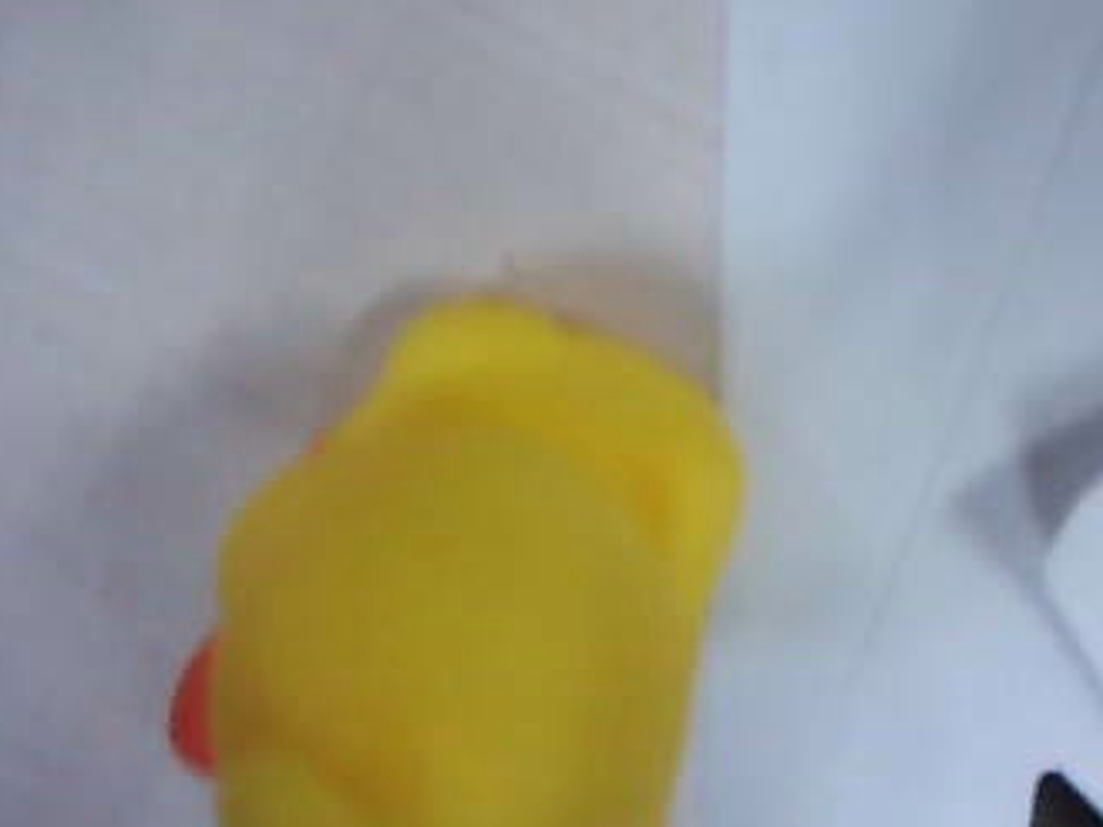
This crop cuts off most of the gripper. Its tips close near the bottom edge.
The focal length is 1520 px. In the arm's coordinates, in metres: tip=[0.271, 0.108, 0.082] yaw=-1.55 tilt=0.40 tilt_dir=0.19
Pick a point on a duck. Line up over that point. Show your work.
Duck: at (465, 697)
Going straight down, the gripper lands at: (444, 801)
Gap right in the image ≈ 0.000 m
Gap up in the image ≈ 0.005 m
Image right, in the arm's axes = (cos(yaw), sin(yaw)) = (cos(-1.55), sin(-1.55)) = (0.021, -1.000)
Image up, in the arm's axes = (-sin(yaw), cos(yaw)) = (1.000, 0.021)
Move = gap right × image right + gap up × image up = 0.000 × (0.021, -1.000) + 0.005 × (1.000, 0.021) = (0.005, 0.000) m
New position = tip + move = (0.271, 0.108) + (0.005, 0.000) = (0.276, 0.108) m
Distance to move = √(0.005² + 0.000²) = 0.005 m
Lined up before moving (within 0.02 m)? 0.005 < 0.02, so yes
